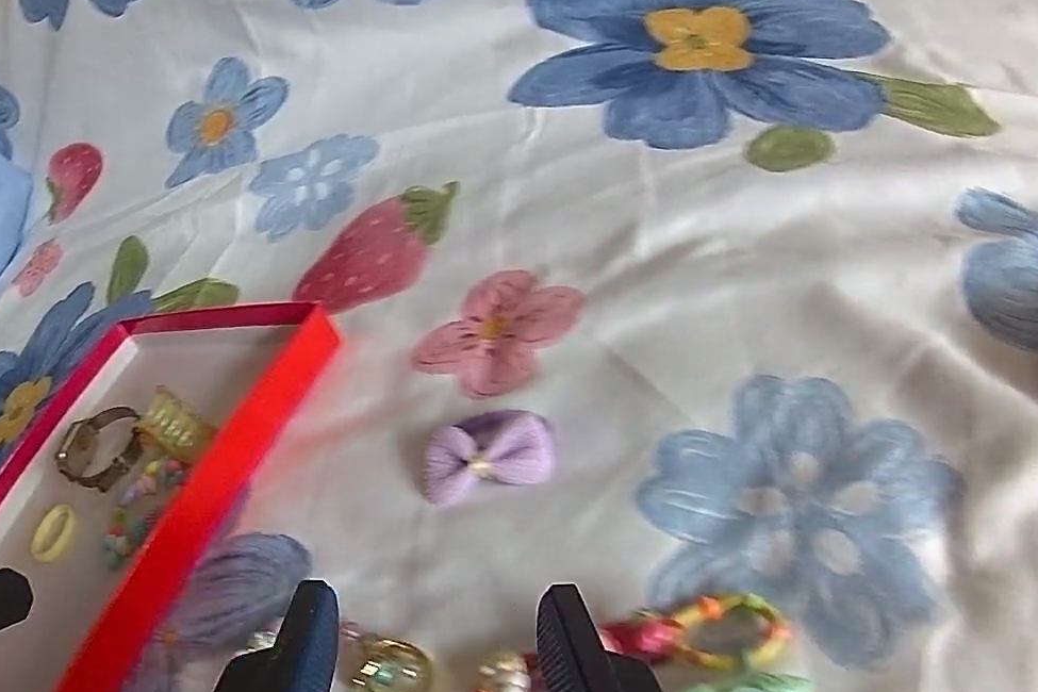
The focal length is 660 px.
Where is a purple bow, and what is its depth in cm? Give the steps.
Position in the image: (508, 446)
Endpoints: (424, 470), (553, 437)
Size in the image = sqrt((553 - 424)^2 + (470 - 437)^2) = 133 px
Real size: about 5.1 cm
Distance from the camera = focal length * real size / size in the image = 660 * 5.1 / 133 = 25.3 cm
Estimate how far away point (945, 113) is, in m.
0.27
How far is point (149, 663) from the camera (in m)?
0.25
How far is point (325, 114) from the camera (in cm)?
51.1
